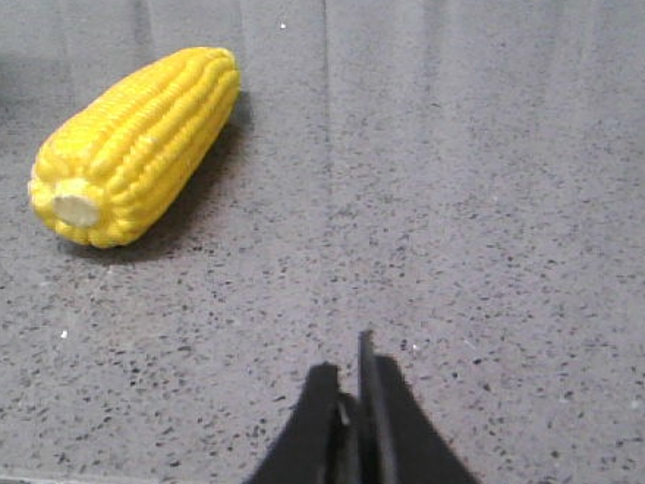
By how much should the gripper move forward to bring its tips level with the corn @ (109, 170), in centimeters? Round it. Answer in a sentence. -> The approach-axis offset between the TCP and the corn @ (109, 170) is 15 centimeters.
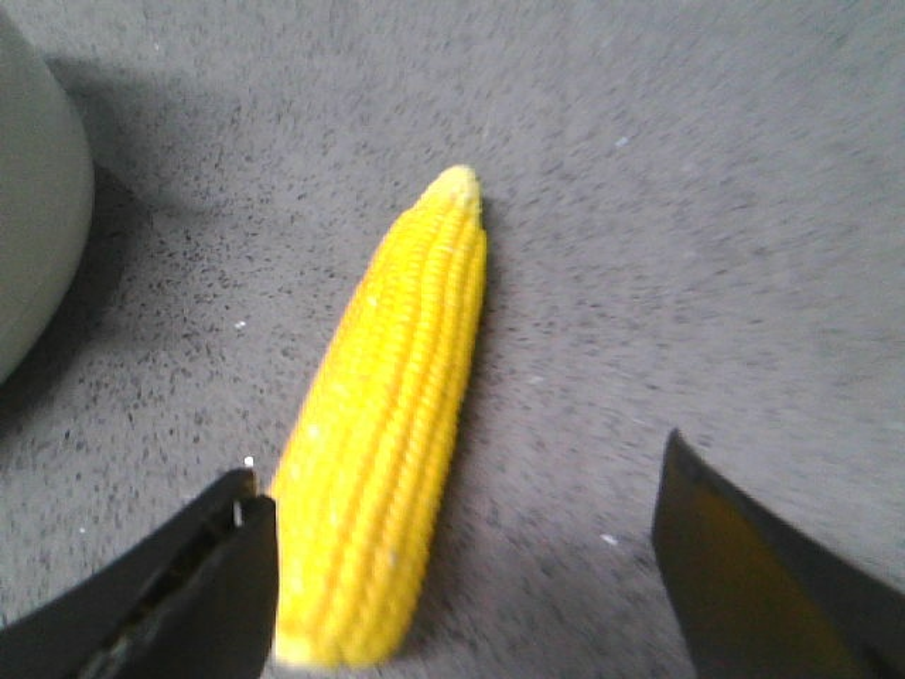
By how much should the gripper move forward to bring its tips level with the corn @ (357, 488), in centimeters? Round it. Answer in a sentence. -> The approach-axis offset between the TCP and the corn @ (357, 488) is 7 centimeters.
